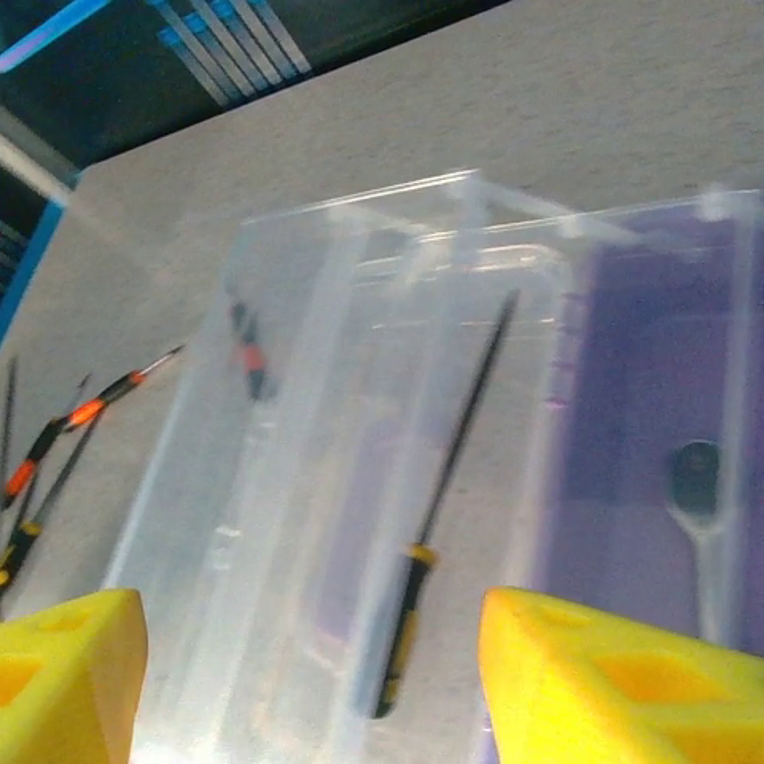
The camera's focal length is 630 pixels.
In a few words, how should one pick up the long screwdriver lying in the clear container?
Grasp it firmly by the handle.
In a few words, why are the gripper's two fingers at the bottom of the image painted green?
They are yellow, not green.
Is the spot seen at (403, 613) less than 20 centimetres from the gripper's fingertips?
yes
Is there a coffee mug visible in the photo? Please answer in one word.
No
